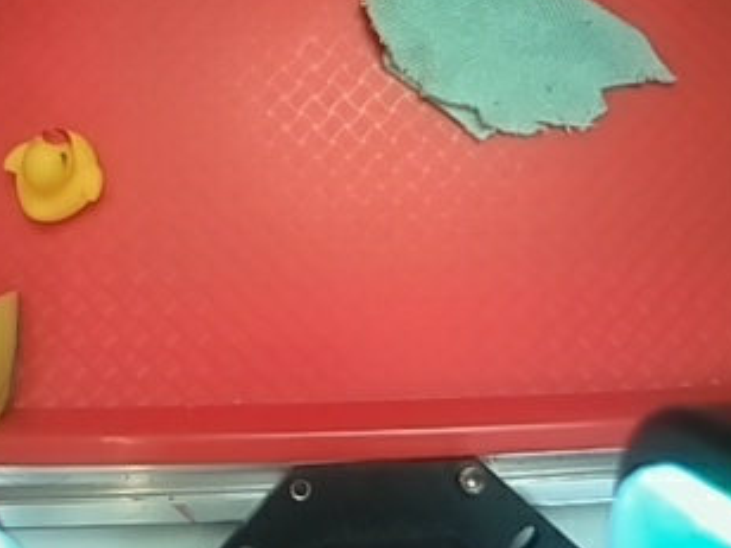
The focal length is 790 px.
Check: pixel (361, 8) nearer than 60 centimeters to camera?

Yes.

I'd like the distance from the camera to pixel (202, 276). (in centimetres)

About 28.7 centimeters.

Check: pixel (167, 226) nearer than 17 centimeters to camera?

No.

